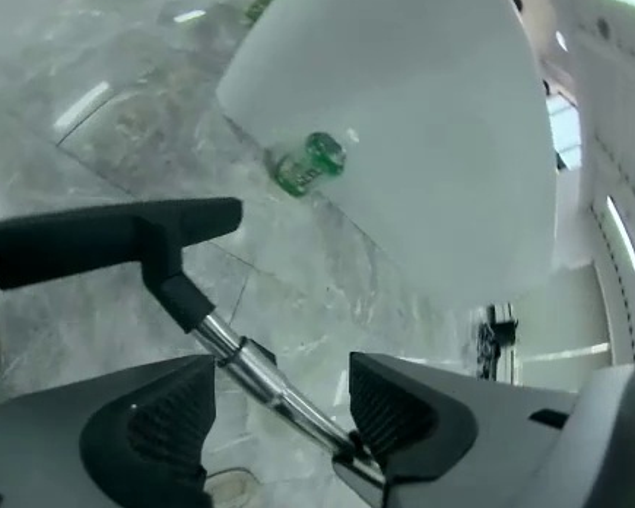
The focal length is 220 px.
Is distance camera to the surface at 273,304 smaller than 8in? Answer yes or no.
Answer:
No.
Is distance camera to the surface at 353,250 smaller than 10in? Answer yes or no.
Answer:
No.
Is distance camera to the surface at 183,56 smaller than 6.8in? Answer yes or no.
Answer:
No.
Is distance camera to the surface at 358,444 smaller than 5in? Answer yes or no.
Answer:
No.
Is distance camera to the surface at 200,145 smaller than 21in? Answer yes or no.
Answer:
Yes.
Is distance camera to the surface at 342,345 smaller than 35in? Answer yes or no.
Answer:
Yes.
